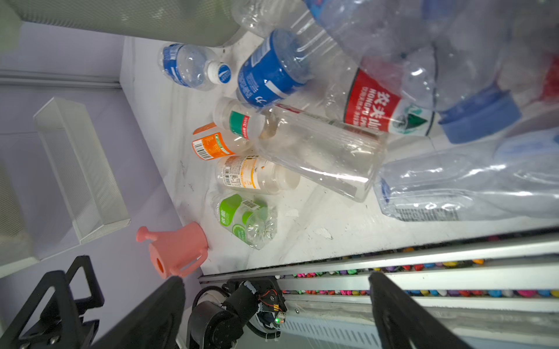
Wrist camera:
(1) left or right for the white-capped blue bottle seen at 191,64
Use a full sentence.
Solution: The white-capped blue bottle seen at 191,64 lies to the gripper's left.
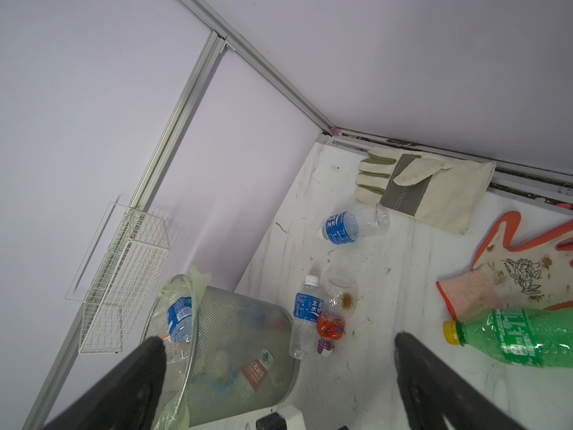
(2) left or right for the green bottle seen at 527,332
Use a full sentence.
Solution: The green bottle seen at 527,332 lies to the gripper's right.
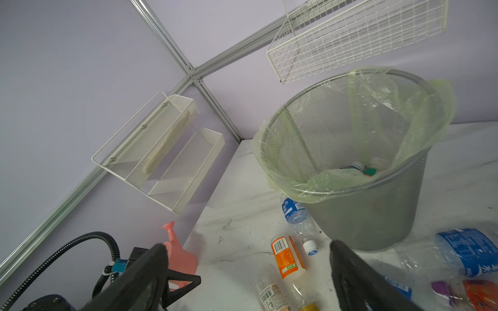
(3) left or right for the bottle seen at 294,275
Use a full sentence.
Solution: The bottle seen at 294,275 lies to the gripper's right.
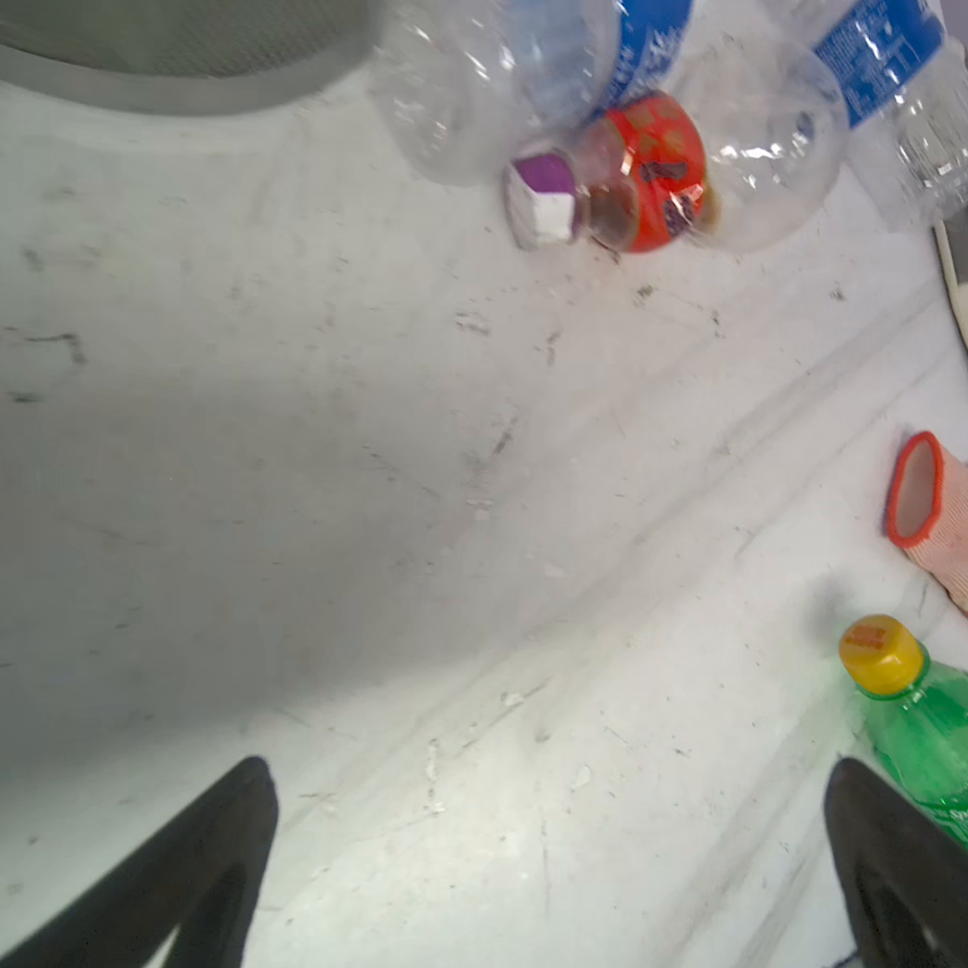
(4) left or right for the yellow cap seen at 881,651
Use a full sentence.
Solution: The yellow cap seen at 881,651 lies to the gripper's right.
